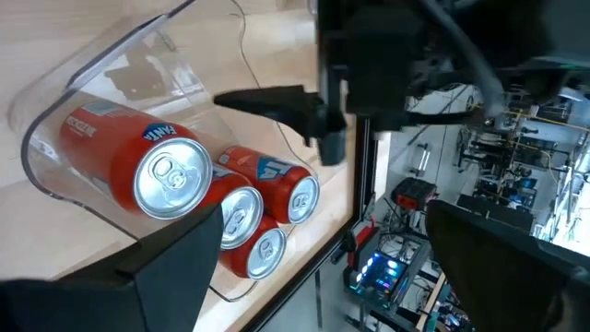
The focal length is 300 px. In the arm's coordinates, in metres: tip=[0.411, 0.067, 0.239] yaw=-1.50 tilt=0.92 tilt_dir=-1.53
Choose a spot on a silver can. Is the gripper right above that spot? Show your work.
Silver can: pixel (175, 169)
Where the gripper would land: (126, 142)
Error right in the picture ≈ 0.020 m
Error up in the picture ≈ -0.020 m
Picture right, in the arm's axes = (cos(yaw), sin(yaw)) = (cos(-1.50), sin(-1.50)) = (0.071, -0.997)
Picture up, in the arm's axes = (-sin(yaw), cos(yaw)) = (0.997, 0.071)
Move = error right × picture right + error up × picture up = 0.020 × (0.071, -0.997) + (-0.020) × (0.997, 0.071) = (-0.019, -0.021) m
Target = tip + move = (0.411, 0.067) + (-0.019, -0.021) = (0.392, 0.046) m
Distance to move = √((-0.019)² + (-0.021)²) = 0.028 m
Lined up (within 0.02 m)? 0.028 ≥ 0.02, so no
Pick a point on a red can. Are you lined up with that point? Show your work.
Red can: pixel (253, 259)
Where the gripper would land: (126, 142)
Error right in the picture ≈ 0.082 m
Error up in the picture ≈ -0.134 m
Picture right, in the arm's axes = (cos(yaw), sin(yaw)) = (cos(-1.50), sin(-1.50)) = (0.071, -0.997)
Picture up, in the arm's axes = (-sin(yaw), cos(yaw)) = (0.997, 0.071)
Move = error right × picture right + error up × picture up = 0.082 × (0.071, -0.997) + (-0.134) × (0.997, 0.071) = (-0.128, -0.091) m
Target = tip + move = (0.411, 0.067) + (-0.128, -0.091) = (0.283, -0.024) m
Distance to move = √((-0.128)² + (-0.091)²) = 0.157 m
Lined up (within 0.02 m)? 0.157 ≥ 0.02, so no
